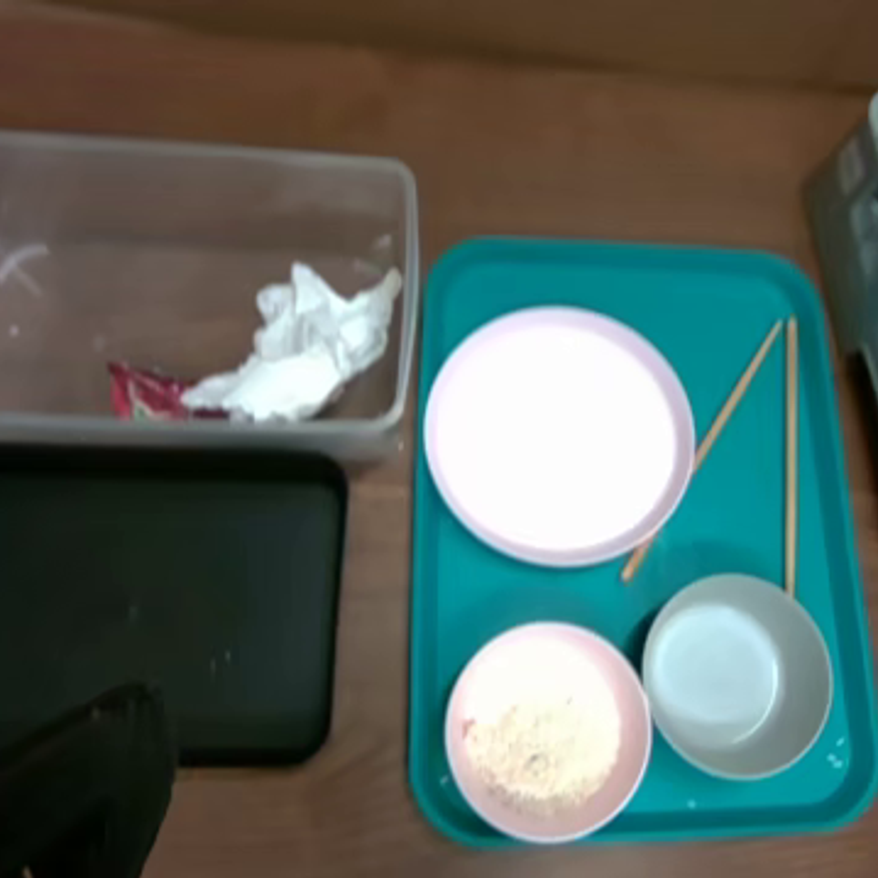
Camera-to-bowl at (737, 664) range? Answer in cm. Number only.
52.5
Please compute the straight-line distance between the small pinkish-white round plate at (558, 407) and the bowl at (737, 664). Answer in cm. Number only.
21.3
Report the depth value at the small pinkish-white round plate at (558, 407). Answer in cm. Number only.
56.8
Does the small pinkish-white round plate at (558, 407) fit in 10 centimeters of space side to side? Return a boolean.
False
